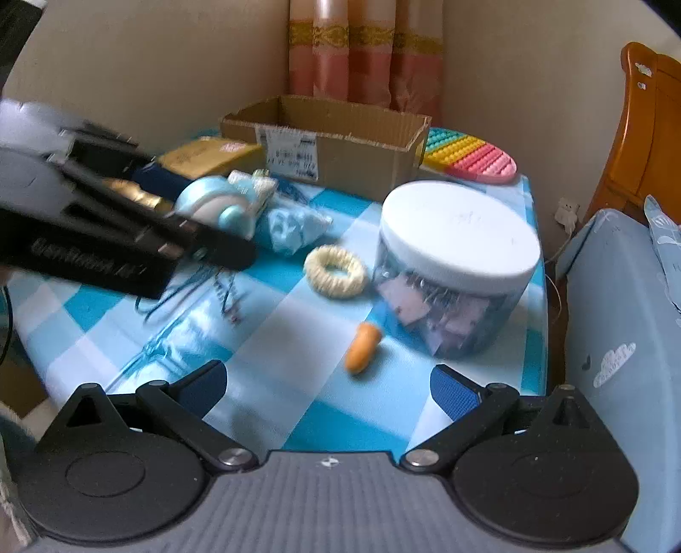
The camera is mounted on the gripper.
distance from camera to the point at (98, 251), in cm? Digits only.
6.9
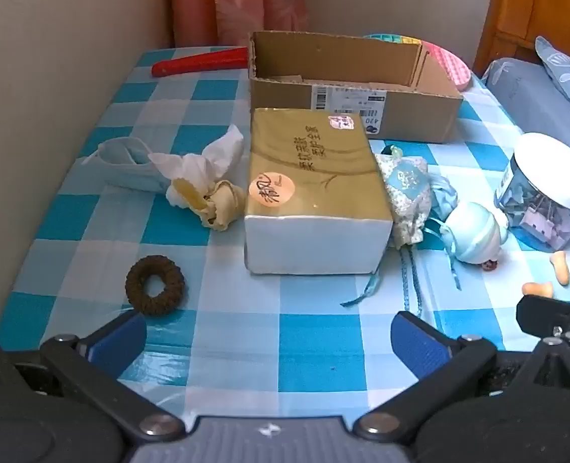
distance from camera to the point at (459, 434), in cm? Digits only.
5.3
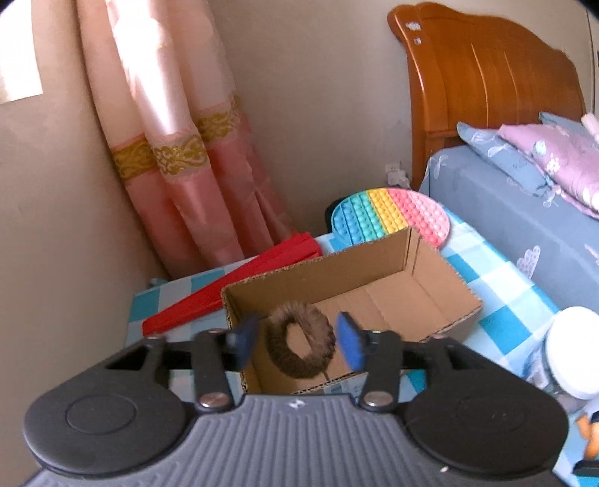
distance from camera to the point at (323, 195), in cm? Digits only.
114.6
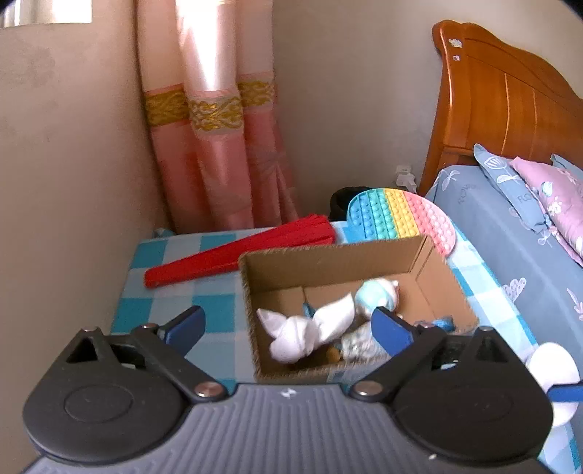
distance from camera to the point at (222, 446), in cm? Digits only.
4.0
